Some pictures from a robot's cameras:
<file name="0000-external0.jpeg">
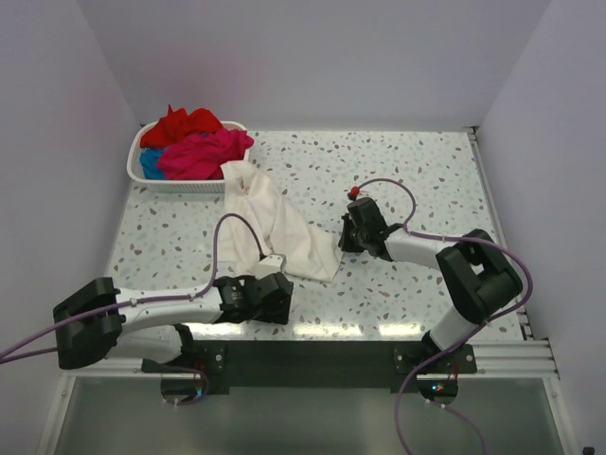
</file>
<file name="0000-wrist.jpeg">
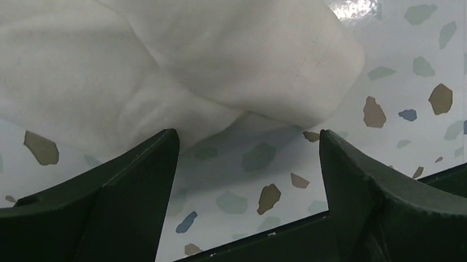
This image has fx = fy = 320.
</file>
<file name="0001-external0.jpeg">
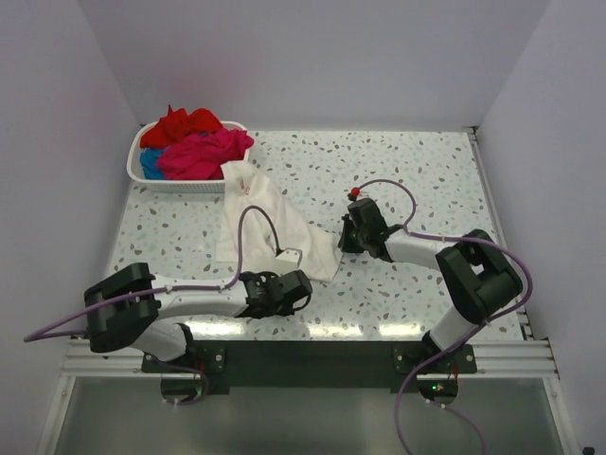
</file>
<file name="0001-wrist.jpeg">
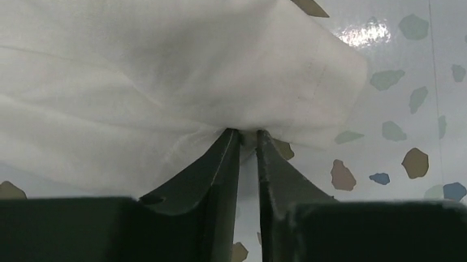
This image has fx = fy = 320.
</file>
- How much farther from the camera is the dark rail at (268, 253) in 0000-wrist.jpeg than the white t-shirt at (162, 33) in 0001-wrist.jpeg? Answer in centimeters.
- 7.1 cm
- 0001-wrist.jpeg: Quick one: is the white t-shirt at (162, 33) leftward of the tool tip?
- Yes
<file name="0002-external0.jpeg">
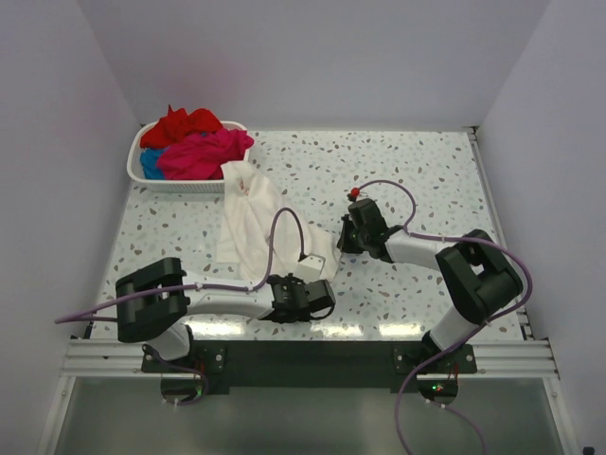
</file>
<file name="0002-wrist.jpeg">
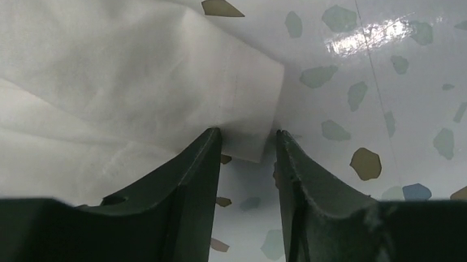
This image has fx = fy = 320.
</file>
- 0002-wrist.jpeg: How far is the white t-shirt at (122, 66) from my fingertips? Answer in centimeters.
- Approx. 6.2 cm
